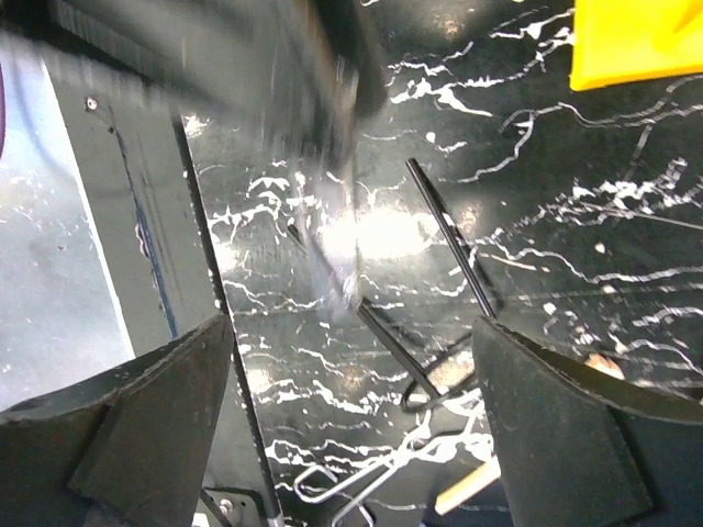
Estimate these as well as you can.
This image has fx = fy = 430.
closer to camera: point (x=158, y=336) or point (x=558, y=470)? point (x=558, y=470)
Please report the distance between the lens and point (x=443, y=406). 12.8 inches
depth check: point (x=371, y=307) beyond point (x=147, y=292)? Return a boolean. false
